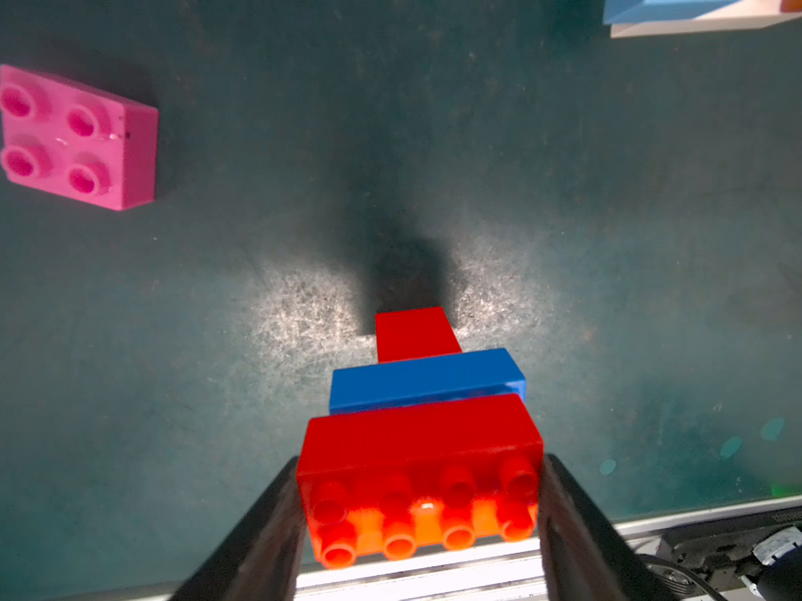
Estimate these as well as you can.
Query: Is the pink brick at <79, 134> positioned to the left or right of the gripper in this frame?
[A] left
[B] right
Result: A
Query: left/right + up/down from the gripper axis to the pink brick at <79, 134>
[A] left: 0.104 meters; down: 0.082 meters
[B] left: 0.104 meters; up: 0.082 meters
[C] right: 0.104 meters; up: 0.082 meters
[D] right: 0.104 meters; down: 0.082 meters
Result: B
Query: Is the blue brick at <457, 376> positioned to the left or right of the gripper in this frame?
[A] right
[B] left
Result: A
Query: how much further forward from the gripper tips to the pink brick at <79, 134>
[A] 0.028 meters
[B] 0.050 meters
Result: B
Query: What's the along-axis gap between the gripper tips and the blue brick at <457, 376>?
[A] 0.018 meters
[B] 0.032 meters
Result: A
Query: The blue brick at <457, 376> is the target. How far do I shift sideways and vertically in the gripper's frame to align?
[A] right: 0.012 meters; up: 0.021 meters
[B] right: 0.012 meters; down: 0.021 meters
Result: A
